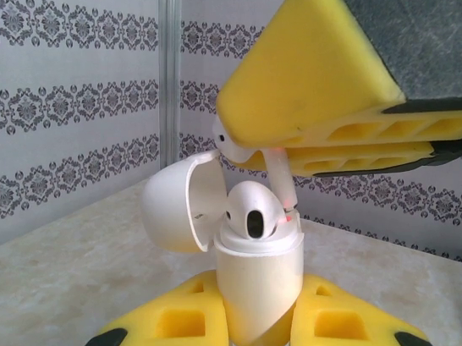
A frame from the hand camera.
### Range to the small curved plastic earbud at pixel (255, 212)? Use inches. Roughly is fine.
3 inches

